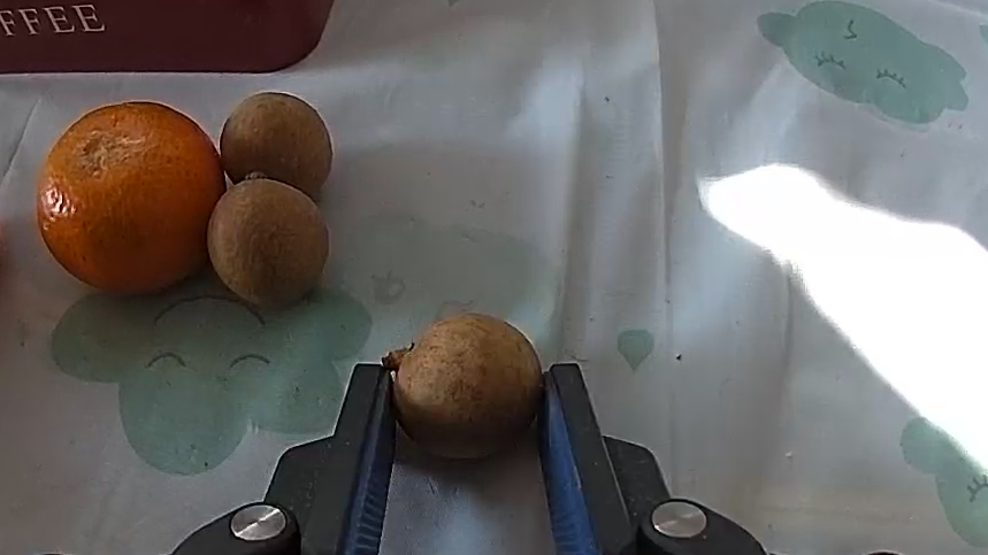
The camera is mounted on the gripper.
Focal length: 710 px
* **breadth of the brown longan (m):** 0.024
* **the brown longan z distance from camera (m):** 0.108
